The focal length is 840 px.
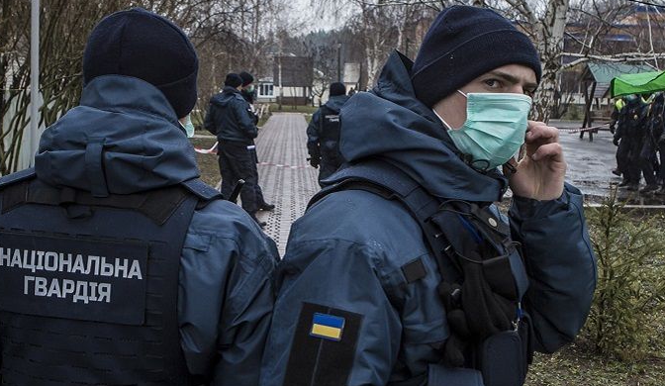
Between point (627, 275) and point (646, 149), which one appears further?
point (646, 149)

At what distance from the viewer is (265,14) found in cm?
4649

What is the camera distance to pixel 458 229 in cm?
193

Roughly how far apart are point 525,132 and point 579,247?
1.20 ft

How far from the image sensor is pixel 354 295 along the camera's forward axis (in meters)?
1.76

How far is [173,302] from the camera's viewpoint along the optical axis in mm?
1956

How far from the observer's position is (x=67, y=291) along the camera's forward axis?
198 cm

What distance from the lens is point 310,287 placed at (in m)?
1.78

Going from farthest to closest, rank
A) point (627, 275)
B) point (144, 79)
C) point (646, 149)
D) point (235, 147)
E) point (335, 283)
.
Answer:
point (646, 149) → point (235, 147) → point (627, 275) → point (144, 79) → point (335, 283)

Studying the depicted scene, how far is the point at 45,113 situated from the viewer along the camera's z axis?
11860mm

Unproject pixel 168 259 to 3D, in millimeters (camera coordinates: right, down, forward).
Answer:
(-382, 156, 1950)

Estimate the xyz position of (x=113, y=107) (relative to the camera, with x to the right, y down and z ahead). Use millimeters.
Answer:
(-543, -211, 2089)

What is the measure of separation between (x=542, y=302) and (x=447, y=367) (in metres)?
0.53

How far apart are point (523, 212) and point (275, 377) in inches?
34.0

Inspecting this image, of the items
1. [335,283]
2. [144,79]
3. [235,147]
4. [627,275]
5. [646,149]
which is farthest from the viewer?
[646,149]

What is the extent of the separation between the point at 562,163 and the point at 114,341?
4.00ft

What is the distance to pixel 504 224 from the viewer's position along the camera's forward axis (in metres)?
2.09

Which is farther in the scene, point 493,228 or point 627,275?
point 627,275

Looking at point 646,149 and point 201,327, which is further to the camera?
point 646,149

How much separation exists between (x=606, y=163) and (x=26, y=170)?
22.9m

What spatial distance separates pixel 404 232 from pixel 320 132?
1119 cm

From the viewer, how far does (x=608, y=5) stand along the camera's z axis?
39.1ft

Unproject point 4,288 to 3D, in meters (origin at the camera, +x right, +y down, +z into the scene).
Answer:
(-0.80, 0.23, 2.03)
